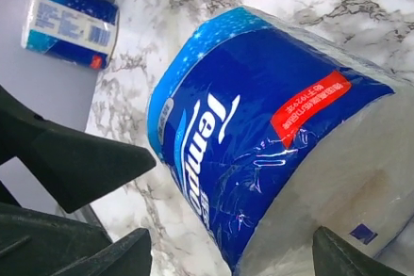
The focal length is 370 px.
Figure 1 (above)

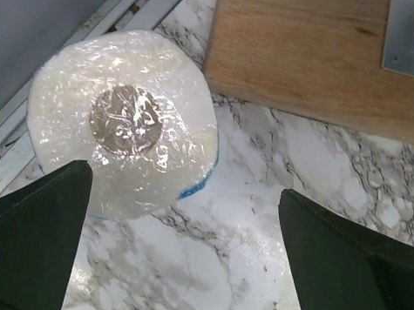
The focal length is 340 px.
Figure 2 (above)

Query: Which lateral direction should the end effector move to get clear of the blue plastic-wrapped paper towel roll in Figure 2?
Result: right
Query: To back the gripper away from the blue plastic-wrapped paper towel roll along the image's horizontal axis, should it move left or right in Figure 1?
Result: left
